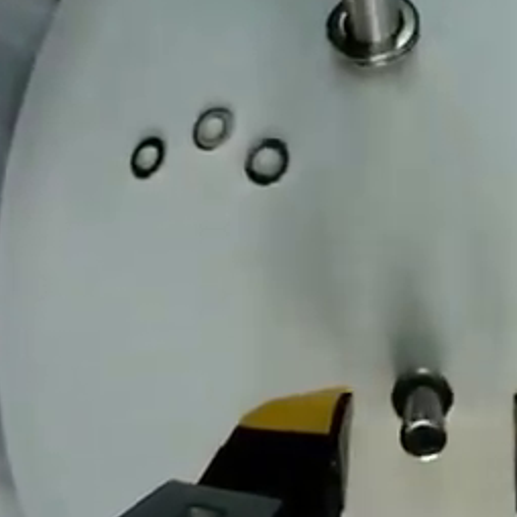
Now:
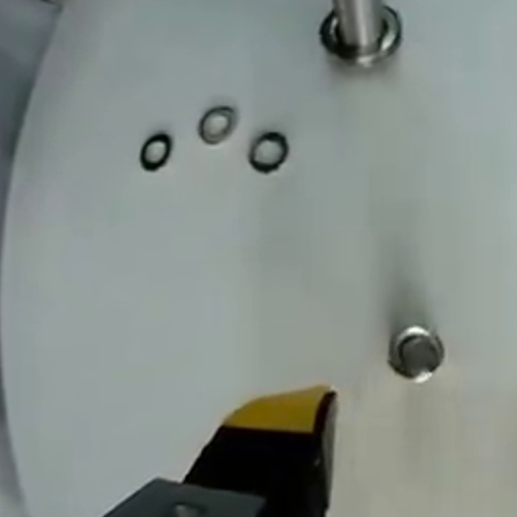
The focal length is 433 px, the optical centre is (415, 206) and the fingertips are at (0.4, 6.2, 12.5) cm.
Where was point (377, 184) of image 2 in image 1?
[387, 197]
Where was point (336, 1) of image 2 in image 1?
out of view
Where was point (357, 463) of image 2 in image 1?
[369, 468]
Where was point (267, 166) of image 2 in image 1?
[265, 177]
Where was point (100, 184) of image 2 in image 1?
[94, 187]
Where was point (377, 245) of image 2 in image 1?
[384, 257]
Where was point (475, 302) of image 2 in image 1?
[483, 311]
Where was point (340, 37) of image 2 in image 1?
[350, 33]
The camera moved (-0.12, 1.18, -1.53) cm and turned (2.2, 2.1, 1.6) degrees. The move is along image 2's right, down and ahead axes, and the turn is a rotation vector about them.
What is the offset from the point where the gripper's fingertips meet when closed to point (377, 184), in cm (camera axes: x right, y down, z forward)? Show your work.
In image 1: (387, 197)
Lens distortion: small
With the camera's turn undone = (387, 197) rotated by (-2.2, -2.1, -1.6) degrees = (371, 215)
Shift in y = 215 - 184 = 31 px
Pixels from centre = 215 - 206 = 9 px
Depth = (focal length × move down - pixels from centre × move ahead) / shift = (433 × 1.18 - 9 × (-1.53)) / 31 = (510.94 - (-13.77)) / 31 = 524.71 / 31 = 16.9 cm
Right of the camera = (x - centre x) × depth / focal length = (377 - 415) × 16.9 / 433 = -1.5 cm
Down from the camera = (y - centre y) × depth / focal length = (184 - 206) × 16.9 / 433 = -0.9 cm
Offset = (right, down, depth) - fingertips = (-1.5, -0.9, 16.9) - (0.4, 6.2, 12.5) = (-1.9, -7.1, 4.4) cm
Is that point where the fingertips would close? no
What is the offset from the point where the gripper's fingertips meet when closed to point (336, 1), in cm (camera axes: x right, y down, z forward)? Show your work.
In image 1: out of view, so can't triangulate
Depth by eye ≈ 15.5 cm
Right of the camera ≈ -3.1 cm
Down from the camera ≈ -8.1 cm
Offset = (right, down, depth) - fingertips = (-3.1, -8.1, 15.5) - (0.4, 6.2, 12.5) = (-3.5, -14.3, 3.0) cm
Is that point where the fingertips would close? no
